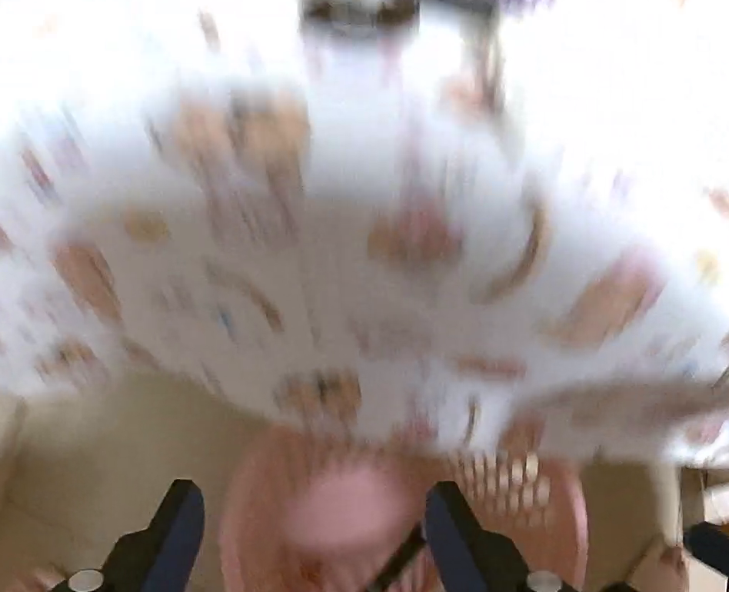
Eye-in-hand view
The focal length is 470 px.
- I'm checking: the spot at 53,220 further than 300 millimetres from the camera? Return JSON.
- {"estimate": false}
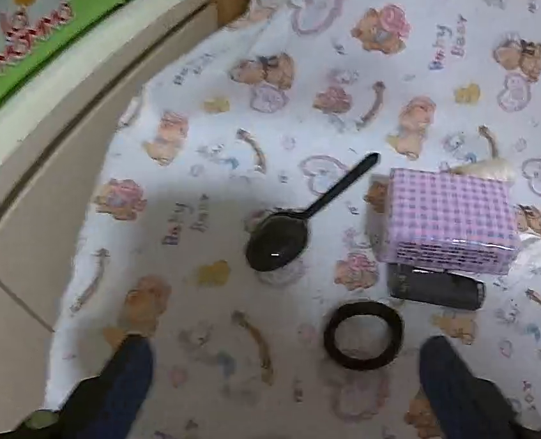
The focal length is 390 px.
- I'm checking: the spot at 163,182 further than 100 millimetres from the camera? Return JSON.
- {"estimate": true}
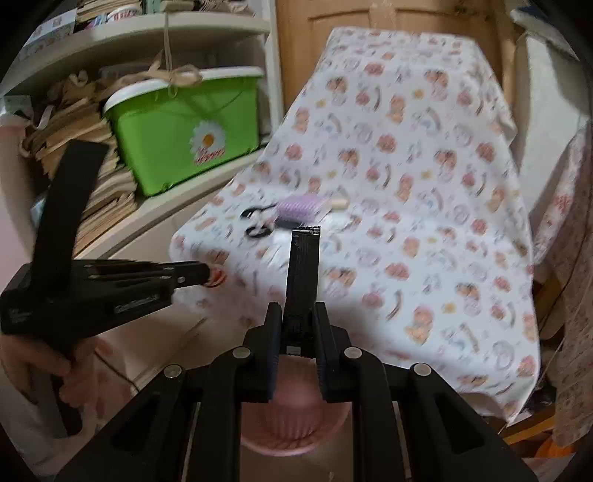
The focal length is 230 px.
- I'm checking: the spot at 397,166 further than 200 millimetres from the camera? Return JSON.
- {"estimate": true}
